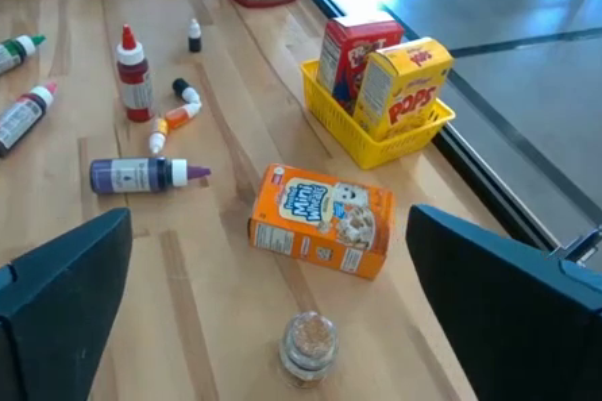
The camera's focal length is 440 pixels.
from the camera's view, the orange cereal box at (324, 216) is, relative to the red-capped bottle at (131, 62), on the right.
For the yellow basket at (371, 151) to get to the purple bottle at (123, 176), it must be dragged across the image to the left.
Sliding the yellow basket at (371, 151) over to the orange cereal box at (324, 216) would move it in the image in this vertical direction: down.
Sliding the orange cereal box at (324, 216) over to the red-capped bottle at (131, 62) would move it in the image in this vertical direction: up.
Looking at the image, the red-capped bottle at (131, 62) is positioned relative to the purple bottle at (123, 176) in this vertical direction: up.
